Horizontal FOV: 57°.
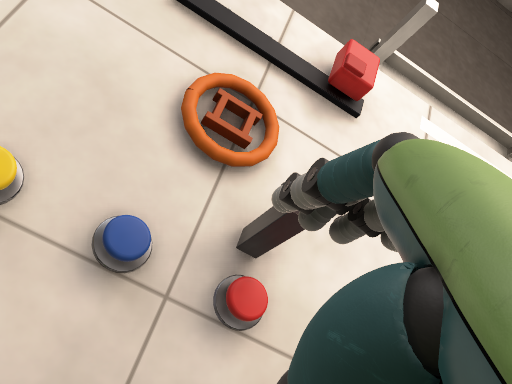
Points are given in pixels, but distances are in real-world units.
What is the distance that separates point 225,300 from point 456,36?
264.4 centimetres

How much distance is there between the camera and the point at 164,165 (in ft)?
1.506

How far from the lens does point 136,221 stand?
1.308ft

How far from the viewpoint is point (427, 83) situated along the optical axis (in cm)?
104.1

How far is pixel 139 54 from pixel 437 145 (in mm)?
431

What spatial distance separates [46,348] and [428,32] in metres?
2.577

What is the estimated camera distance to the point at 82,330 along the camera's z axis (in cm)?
36.9

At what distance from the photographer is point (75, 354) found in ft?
1.184

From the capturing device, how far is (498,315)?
0.253ft

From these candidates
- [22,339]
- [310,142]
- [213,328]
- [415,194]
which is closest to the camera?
[415,194]

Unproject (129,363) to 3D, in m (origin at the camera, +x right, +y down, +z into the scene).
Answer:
(-0.102, 0.138, 0.376)

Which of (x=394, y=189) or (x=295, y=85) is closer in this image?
(x=394, y=189)

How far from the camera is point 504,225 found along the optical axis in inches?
3.55

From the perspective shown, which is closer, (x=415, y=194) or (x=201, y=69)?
(x=415, y=194)

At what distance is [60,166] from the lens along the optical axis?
0.412m

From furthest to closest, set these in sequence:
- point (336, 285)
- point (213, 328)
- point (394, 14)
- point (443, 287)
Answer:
point (394, 14) > point (336, 285) > point (213, 328) > point (443, 287)

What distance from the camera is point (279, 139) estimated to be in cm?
54.0

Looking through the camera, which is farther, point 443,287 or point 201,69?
point 201,69

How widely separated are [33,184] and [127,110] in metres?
0.118

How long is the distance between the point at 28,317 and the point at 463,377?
0.353 meters

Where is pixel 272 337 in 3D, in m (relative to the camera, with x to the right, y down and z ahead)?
(0.016, 0.137, 0.441)

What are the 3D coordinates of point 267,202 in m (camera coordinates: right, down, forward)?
(0.012, 0.011, 0.498)

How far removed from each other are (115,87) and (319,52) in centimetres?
29.2
